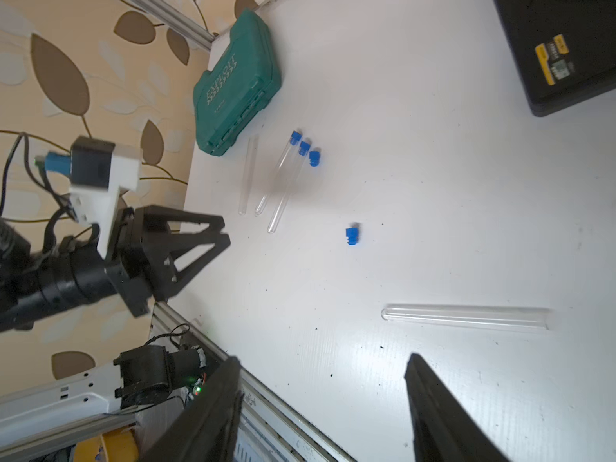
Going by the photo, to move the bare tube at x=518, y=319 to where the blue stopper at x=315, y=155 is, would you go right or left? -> left
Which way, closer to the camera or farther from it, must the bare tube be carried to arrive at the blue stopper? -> farther
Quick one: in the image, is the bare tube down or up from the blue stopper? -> down
